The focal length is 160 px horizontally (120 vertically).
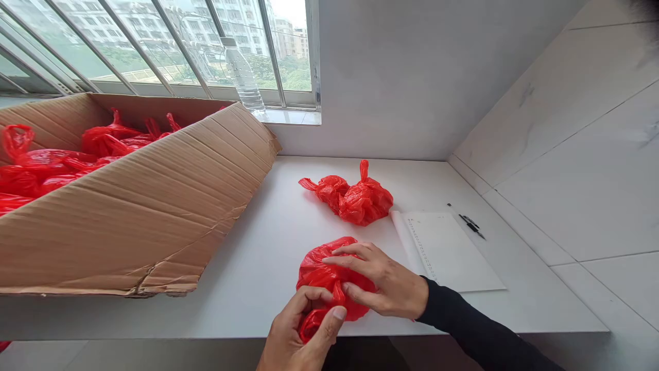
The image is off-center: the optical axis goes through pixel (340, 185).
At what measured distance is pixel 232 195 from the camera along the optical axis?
332 mm

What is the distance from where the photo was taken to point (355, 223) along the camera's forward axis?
36.5 cm

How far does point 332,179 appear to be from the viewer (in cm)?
44.4

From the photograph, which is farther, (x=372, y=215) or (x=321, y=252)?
(x=372, y=215)

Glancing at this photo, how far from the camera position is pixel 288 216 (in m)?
0.54

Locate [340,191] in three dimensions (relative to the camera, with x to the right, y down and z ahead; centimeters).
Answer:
(0.1, 2.1, 42.4)

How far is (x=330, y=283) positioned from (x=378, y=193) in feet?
0.82

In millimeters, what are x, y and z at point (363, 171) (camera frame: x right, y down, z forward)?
(62, -47, 422)

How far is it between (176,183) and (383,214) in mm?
412

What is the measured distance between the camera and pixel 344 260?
23.7 cm

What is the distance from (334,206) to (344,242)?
0.11 meters

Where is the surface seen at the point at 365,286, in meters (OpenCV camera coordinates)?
(0.040, 0.211, 0.255)

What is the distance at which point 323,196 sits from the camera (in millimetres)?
399

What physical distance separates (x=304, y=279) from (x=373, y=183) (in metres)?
0.29

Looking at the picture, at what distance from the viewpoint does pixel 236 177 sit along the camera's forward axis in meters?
0.35

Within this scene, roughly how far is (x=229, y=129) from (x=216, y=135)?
0.05 meters

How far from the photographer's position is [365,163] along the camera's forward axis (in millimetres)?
420

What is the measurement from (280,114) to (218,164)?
440 millimetres

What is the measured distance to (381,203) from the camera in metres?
0.40
